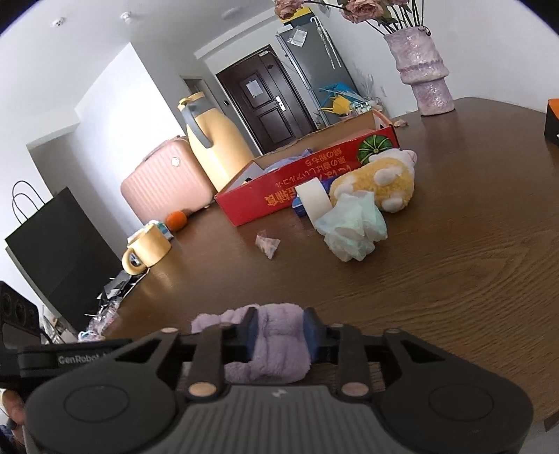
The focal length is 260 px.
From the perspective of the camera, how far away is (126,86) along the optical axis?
2.293 meters

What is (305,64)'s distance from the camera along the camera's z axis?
249.9 cm

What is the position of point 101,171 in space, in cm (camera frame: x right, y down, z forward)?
(-256.7, -114.0, 297.5)

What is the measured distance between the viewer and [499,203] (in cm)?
19.2

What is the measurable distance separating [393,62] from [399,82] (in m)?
0.144

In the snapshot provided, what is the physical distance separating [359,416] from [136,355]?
76 millimetres

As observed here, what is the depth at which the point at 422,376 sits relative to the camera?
6.1cm

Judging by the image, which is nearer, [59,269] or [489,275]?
[489,275]

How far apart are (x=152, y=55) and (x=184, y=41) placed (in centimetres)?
86.4

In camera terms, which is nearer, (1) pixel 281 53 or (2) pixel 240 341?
(2) pixel 240 341

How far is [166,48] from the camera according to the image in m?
2.680

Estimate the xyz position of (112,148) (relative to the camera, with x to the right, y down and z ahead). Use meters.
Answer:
(-2.265, -1.380, 2.778)

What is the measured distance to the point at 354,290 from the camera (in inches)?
8.55

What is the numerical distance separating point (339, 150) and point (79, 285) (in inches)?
26.95

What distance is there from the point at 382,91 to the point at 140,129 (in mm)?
2712

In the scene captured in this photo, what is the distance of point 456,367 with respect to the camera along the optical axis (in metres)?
0.062

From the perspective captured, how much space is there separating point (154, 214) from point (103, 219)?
3602 millimetres

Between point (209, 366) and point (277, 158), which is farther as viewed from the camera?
point (277, 158)

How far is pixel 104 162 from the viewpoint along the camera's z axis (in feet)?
9.490

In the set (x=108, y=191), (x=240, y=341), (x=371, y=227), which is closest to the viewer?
(x=240, y=341)

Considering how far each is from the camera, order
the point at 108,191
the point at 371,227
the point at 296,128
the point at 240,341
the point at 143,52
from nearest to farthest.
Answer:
the point at 240,341
the point at 371,227
the point at 143,52
the point at 108,191
the point at 296,128

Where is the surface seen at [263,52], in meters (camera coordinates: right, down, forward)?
(-0.296, -3.624, 3.723)

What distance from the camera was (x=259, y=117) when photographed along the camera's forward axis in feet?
14.702
